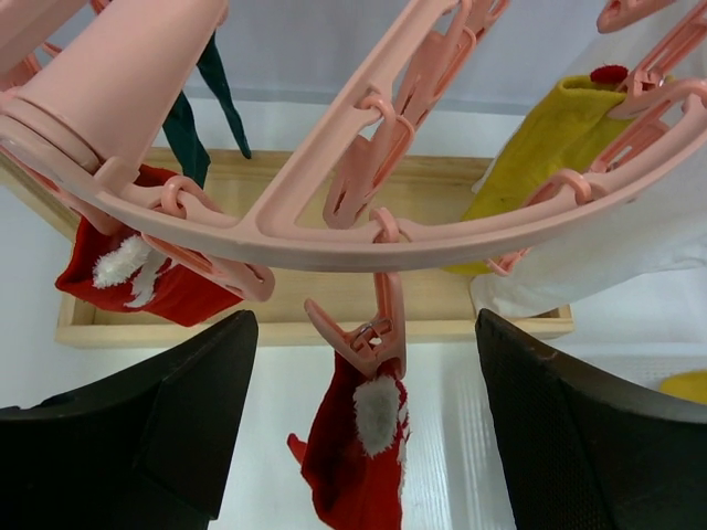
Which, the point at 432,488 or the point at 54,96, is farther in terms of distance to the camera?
the point at 432,488

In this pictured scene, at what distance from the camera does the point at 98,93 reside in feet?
0.396

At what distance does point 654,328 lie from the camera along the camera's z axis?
0.571 metres

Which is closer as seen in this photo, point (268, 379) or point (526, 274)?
point (526, 274)

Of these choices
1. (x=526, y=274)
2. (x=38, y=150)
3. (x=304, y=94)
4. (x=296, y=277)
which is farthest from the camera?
(x=304, y=94)

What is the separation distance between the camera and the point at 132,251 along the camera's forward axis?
18.0cm

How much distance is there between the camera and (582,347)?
0.444 metres

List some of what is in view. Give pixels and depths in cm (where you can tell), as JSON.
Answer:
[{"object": "pink peg", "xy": [375, 332]}, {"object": "teal sock", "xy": [189, 133]}, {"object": "mustard-yellow sock", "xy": [541, 155], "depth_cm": 26.9}, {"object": "red sock", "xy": [354, 453]}]

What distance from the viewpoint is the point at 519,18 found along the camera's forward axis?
1.813 ft

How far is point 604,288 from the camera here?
0.363m

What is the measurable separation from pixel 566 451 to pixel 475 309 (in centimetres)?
47.6

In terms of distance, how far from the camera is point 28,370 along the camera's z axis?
0.466 meters

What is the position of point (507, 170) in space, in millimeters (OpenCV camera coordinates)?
(98, -63, 285)

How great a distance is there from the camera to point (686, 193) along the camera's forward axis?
277mm

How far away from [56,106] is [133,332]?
37.9 cm

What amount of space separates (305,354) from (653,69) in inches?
16.36

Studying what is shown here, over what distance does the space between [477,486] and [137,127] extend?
494 mm

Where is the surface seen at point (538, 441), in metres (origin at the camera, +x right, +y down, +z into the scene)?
(0.040, 0.039, 0.095)
